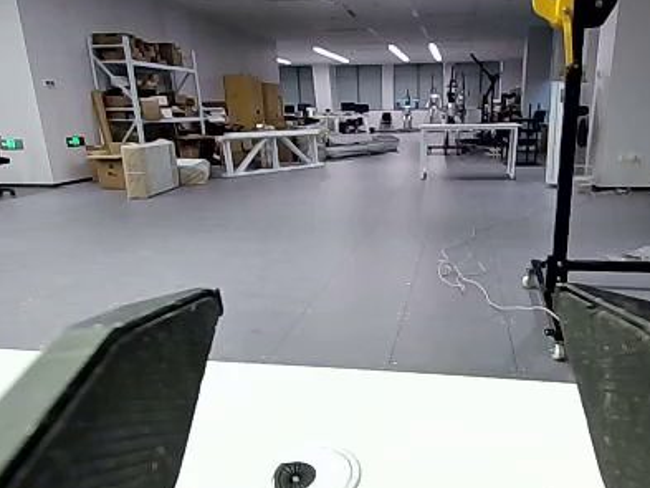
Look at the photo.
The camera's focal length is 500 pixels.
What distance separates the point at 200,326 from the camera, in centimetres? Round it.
Depth: 9 centimetres.
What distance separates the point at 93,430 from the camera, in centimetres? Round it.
Depth: 6 centimetres.
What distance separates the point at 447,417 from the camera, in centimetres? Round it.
Depth: 36 centimetres.
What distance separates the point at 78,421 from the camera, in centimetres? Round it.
Depth: 6 centimetres.
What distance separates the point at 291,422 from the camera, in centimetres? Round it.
Depth: 37 centimetres.
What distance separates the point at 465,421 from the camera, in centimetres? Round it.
Depth: 35 centimetres.
